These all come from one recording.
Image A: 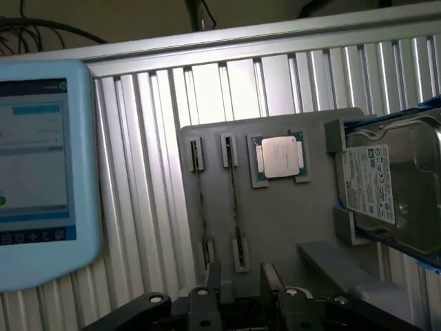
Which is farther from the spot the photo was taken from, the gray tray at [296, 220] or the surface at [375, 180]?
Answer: The gray tray at [296, 220], by depth.
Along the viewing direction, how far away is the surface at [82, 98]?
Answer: About 0.279 metres from the camera.
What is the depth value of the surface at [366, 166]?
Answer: I'd estimate 0.235 metres.
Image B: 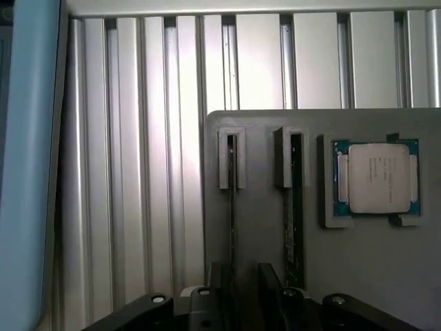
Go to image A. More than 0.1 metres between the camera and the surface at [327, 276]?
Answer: yes
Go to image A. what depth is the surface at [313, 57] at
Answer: About 0.310 metres from the camera.
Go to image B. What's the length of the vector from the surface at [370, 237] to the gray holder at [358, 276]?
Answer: My estimate is 0.027 metres.
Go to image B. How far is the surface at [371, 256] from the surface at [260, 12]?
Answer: approx 0.181 metres
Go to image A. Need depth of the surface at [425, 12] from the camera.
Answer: Roughly 0.306 metres from the viewpoint.
